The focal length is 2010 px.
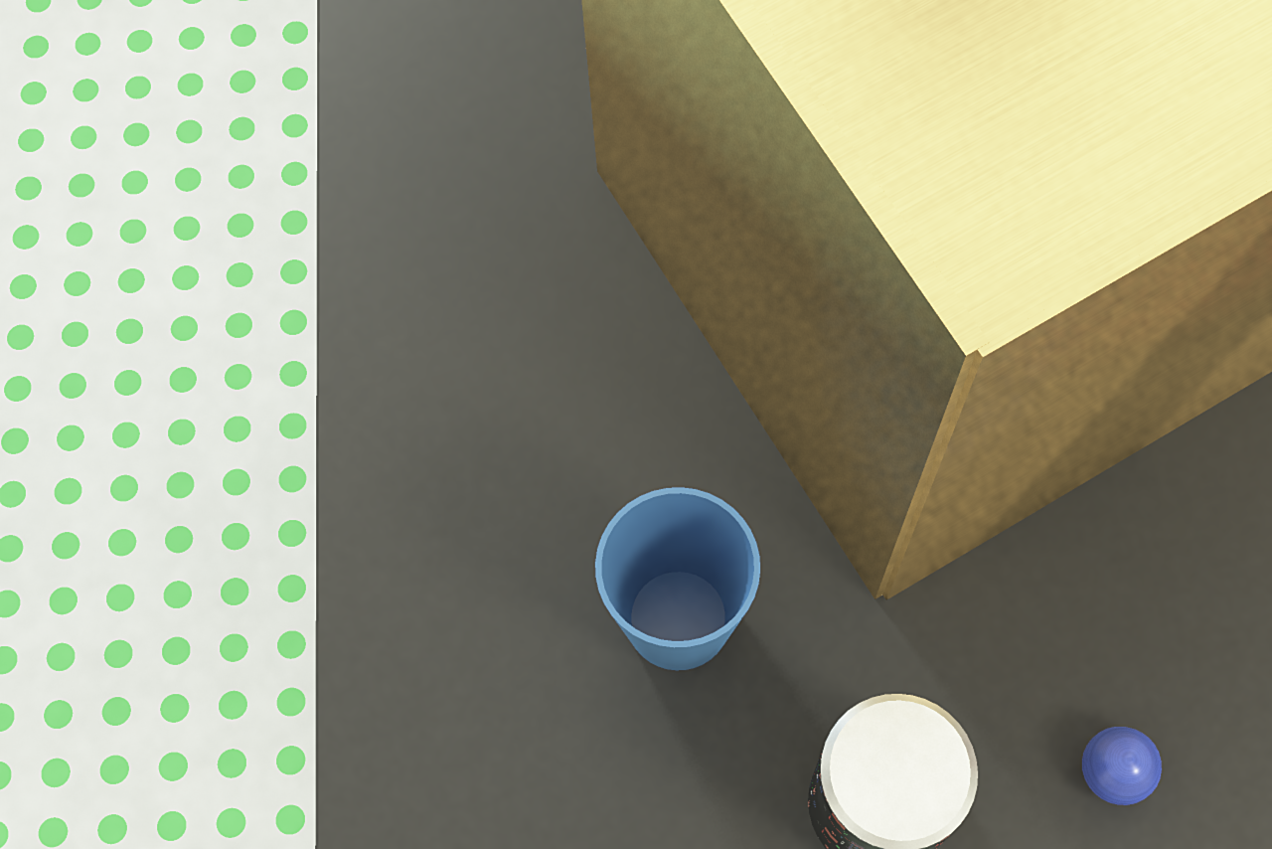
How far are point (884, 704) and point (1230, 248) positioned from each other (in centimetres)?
28.2

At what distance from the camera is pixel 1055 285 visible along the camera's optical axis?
2.442ft

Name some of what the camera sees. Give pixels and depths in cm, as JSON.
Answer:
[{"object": "ball", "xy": [1121, 765], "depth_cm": 101.5}]

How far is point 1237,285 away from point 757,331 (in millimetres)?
245

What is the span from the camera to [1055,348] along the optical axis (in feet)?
2.584

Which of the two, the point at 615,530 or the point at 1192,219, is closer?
the point at 1192,219

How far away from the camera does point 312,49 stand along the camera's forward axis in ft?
7.266

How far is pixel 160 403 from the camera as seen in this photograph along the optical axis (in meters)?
2.084

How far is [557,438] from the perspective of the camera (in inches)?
44.06

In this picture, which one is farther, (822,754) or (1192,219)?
(822,754)

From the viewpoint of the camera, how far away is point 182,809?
1.948m

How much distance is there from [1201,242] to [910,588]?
1.194 feet

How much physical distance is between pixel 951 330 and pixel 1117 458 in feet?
1.274

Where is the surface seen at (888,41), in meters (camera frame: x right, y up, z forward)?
(0.098, 0.148, 0.779)

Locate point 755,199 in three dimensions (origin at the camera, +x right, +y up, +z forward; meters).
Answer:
(0.053, 0.099, 0.888)

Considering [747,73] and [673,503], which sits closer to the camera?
[747,73]

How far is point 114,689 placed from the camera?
1.987m

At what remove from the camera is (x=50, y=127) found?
7.186 feet
